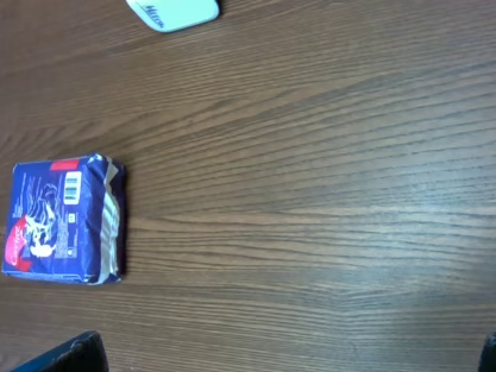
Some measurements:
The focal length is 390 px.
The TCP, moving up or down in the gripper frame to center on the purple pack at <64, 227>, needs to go 4 in down.
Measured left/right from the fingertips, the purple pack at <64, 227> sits 9 in left.
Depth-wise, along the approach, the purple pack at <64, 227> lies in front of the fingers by 11 in.
